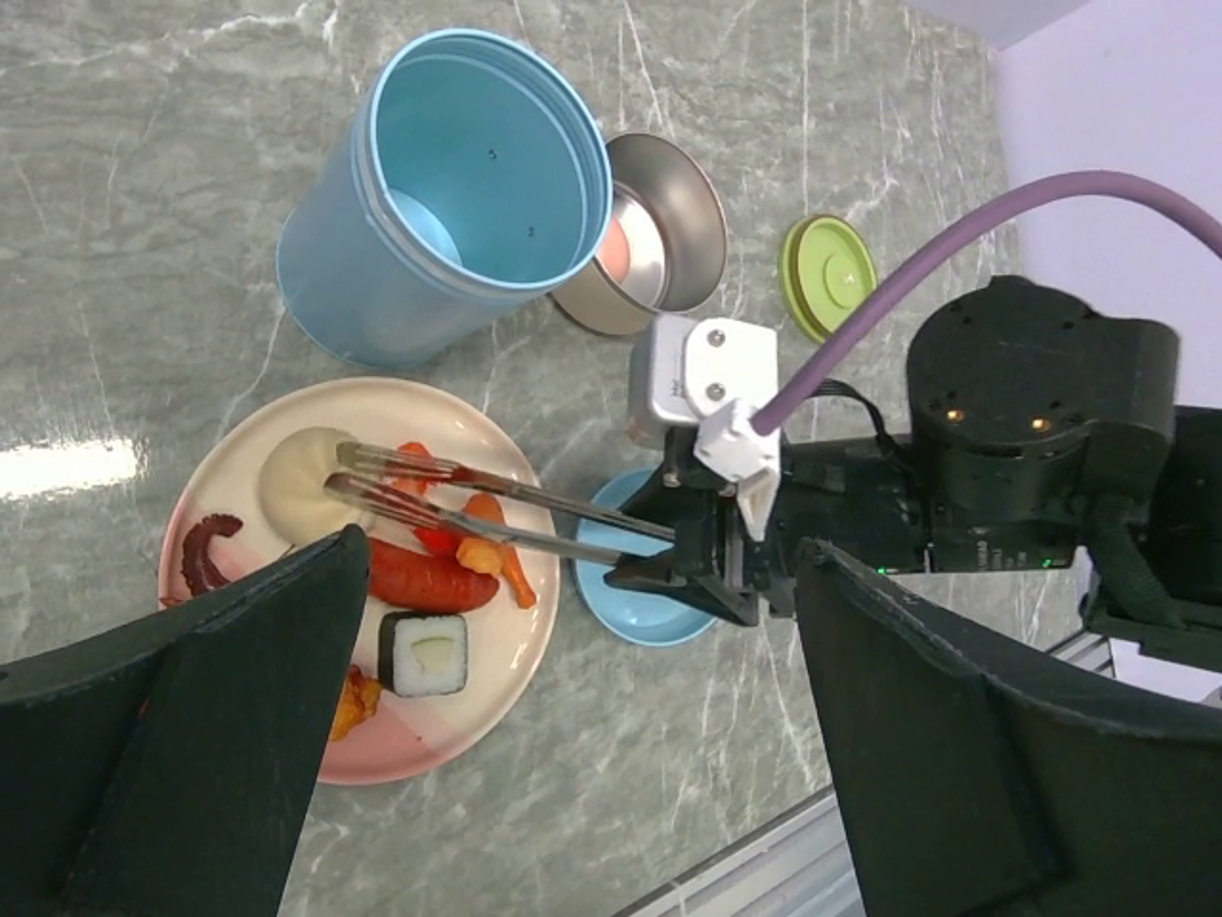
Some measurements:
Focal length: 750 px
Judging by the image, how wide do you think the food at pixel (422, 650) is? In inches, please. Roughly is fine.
~2in
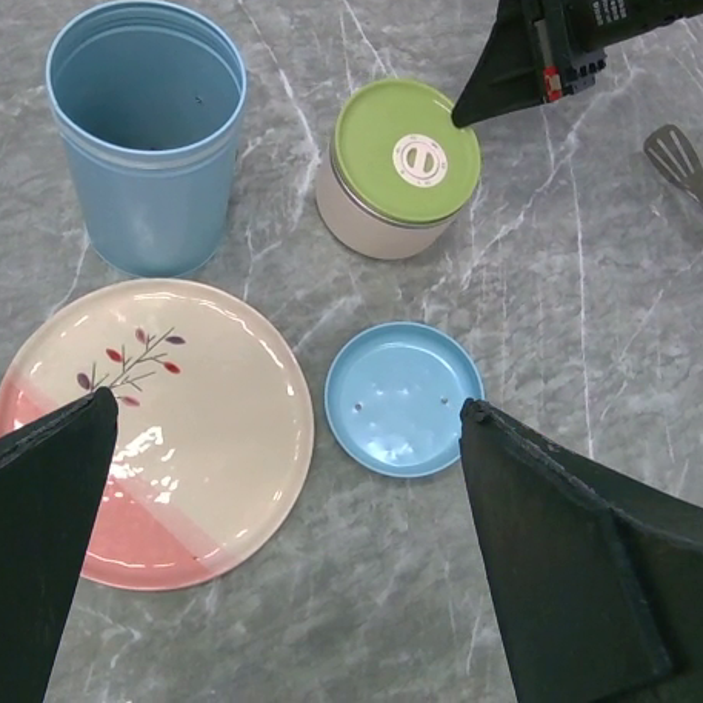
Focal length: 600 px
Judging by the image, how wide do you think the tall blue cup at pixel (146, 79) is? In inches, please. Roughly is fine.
~4in
